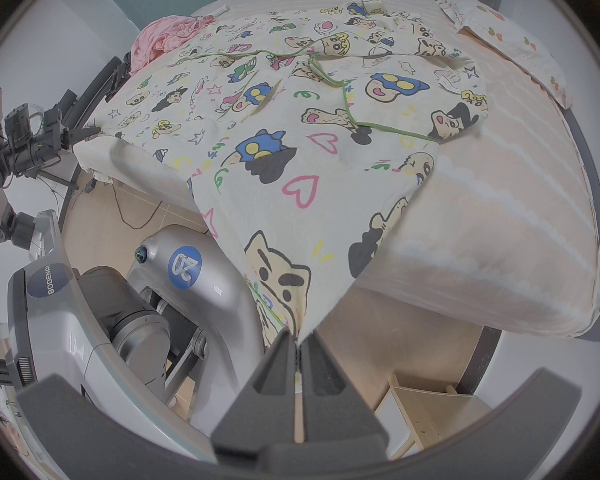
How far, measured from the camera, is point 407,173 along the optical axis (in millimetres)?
100

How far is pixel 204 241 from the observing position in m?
0.344

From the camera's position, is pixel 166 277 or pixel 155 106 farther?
pixel 166 277

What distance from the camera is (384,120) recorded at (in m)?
0.114

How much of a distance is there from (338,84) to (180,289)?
0.426m

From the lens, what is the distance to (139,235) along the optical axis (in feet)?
2.284

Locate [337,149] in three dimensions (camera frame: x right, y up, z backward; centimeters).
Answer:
(2.6, 6.2, -11.2)

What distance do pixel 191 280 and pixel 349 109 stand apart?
37.8 cm

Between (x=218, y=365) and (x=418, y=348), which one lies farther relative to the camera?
(x=418, y=348)

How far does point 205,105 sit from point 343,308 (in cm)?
59.4

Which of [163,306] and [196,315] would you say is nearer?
[196,315]

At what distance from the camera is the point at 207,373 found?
28.4cm

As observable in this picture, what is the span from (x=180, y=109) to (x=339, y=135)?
229 mm

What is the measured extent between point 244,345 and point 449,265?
327 millimetres

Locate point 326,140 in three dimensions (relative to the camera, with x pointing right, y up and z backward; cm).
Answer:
(1.9, 6.9, -11.2)

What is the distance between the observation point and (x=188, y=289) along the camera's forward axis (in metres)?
0.313

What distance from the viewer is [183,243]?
0.346 metres

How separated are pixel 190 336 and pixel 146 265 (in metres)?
0.205

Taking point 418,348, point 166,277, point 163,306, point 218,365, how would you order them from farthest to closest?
point 418,348 > point 163,306 > point 166,277 > point 218,365

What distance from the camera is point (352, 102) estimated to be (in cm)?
11.9

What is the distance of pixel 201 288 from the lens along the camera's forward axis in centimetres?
31.1

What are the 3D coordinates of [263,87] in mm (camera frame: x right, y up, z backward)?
(-37, 160, -146)

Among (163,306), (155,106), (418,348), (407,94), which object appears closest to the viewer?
(407,94)
